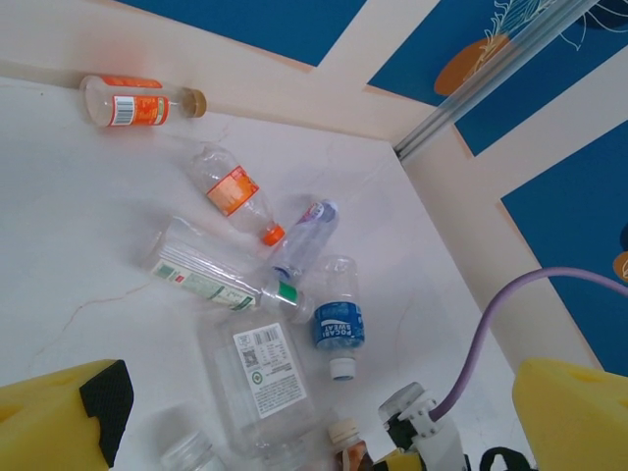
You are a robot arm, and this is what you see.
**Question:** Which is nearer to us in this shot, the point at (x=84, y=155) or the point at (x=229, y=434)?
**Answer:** the point at (x=229, y=434)

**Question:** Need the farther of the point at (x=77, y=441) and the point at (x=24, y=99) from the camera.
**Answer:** the point at (x=24, y=99)

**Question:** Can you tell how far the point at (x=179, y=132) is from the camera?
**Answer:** roughly 21.8in

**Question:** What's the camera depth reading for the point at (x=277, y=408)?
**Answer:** roughly 14.9in

